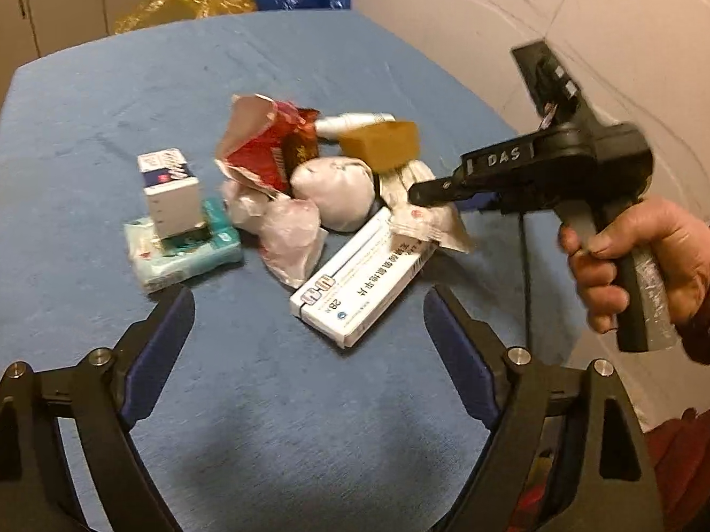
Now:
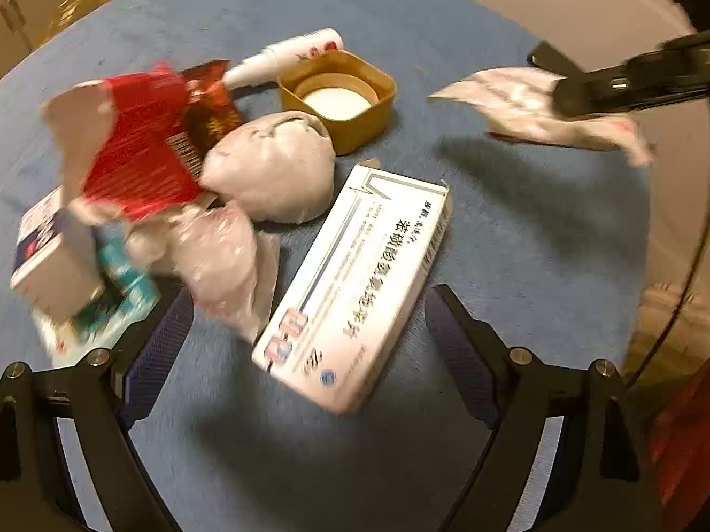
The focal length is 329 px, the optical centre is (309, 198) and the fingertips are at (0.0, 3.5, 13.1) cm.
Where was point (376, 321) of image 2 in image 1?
[378, 290]
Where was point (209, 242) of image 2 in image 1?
[295, 216]
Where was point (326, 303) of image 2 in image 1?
[349, 275]
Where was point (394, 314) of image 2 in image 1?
[390, 289]
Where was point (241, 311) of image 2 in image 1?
[295, 266]
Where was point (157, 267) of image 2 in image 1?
[248, 222]
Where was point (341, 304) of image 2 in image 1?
[358, 278]
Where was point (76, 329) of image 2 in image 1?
[164, 247]
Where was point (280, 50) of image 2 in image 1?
[353, 119]
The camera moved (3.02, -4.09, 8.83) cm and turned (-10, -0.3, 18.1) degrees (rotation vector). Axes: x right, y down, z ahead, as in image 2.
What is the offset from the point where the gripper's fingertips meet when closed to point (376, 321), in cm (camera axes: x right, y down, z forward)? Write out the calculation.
In image 1: (378, 290)
Lens distortion: small
Without the rotation = (378, 290) rotated by (10, 0.3, -18.1) degrees = (394, 206)
Disparity in y = 206 - 321 = -115 px
Pixels from centre = 206 - 198 = 8 px
Depth = (focal length · move down - pixels from centre · move ahead) / disparity = (329 · (-4.09) - 8 · 8.83) / (-115) = (-1345.61 - 70.64) / (-115) = -1416.25 / (-115) = 12.3 cm
Right of the camera ≈ 2.7 cm
Down from the camera ≈ 4.9 cm
Offset = (right, down, depth) - fingertips = (2.7, 4.9, 12.3) - (0.0, 3.5, 13.1) = (2.7, 1.4, -0.8) cm
Would the fingertips close on that exact spot? maybe
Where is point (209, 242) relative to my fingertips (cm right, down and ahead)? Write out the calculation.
In image 1: (295, 216)
Lens distortion: small
Without the rotation = (295, 216) rotated by (10, 0.3, -18.1) degrees = (294, 163)
Disparity in x = 294 - 209 = 85 px
Pixels from centre = 294 - 309 = -15 px
Depth = (focal length · move right - pixels from centre · move ahead) / disparity = (329 · 3.02 - (-15) · 8.83) / 85 = (993.58 - (-132.45)) / 85 = 1126.03 / 85 = 13.2 cm
Right of the camera ≈ -4.2 cm
Down from the camera ≈ 1.8 cm
Offset = (right, down, depth) - fingertips = (-4.2, 1.8, 13.2) - (0.0, 3.5, 13.1) = (-4.2, -1.7, 0.1) cm
Would the fingertips close on that exact spot? maybe
